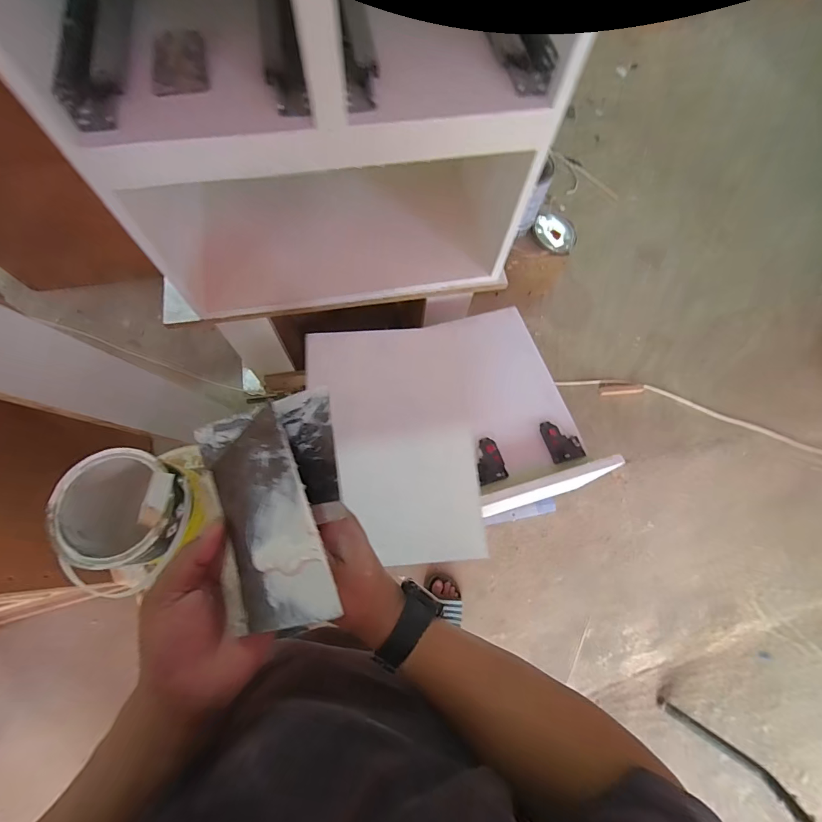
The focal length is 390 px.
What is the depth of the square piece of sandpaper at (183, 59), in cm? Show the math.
Endpoints: (180, 29), (180, 95)
Actual size ≈ 8.6 cm
Size in pixels = 95 - 29 = 66 px
Distance from the camera = focal length × actual size / size in pixels = 390 × 8.6 / 66 = 50.8 cm
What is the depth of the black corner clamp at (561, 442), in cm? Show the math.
Endpoints: (547, 421), (565, 463)
Actual size ≈ 9.3 cm
Size in pixels = √((565 - 547)² + (463 - 421)²) = 46 px
Distance from the camera = focal length × actual size / size in pixels = 390 × 9.3 / 46 = 78.8 cm
